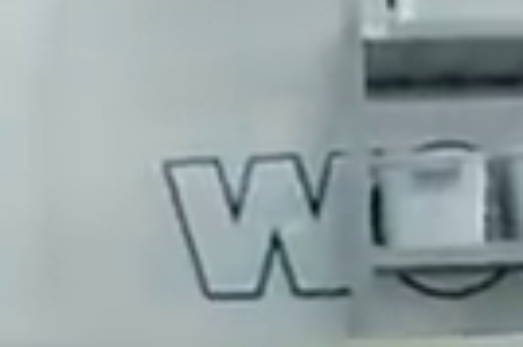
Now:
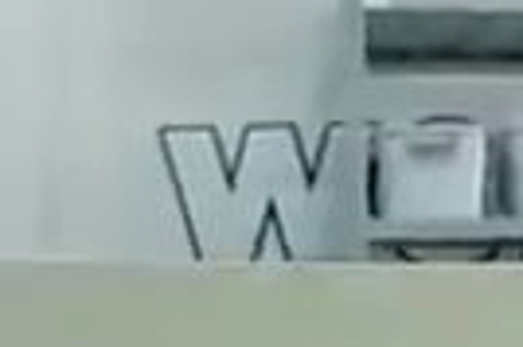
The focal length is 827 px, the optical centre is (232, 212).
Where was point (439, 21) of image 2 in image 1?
[437, 49]
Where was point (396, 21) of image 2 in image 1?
[394, 51]
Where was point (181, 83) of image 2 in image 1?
[184, 117]
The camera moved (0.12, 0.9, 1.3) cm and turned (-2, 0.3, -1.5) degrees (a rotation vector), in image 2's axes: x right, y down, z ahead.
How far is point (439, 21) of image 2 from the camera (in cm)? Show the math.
In image 1: (437, 49)
Lens distortion: too large to triangulate
Depth ≈ 206.5 cm
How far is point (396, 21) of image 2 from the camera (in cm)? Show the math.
In image 1: (394, 51)
Lens distortion: too large to triangulate
Depth ≈ 205.4 cm
